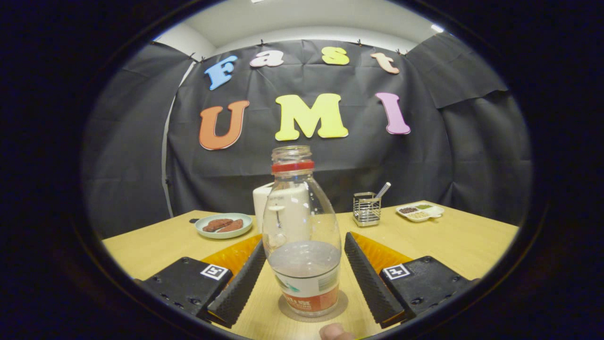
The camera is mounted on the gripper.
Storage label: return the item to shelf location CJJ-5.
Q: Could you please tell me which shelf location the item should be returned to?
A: The item should be returned to shelf location CJJ-5.
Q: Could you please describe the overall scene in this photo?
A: A clear bottle with some liquid in it stands on a light wooden-looking table, between two dark gripper jaws. Behind it are a plate of brownish food, a white object, a metal wire holder and a small tray. Colourful letters reading "Fast UMI" hang on a black curtain at the back.
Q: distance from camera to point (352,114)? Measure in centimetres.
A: 68.1 centimeters
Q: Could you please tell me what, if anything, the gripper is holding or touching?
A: Nothing, as far as can be seen
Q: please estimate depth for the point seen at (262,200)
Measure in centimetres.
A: 31.6 centimeters
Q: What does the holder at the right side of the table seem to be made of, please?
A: It seems to be made of metal wire.
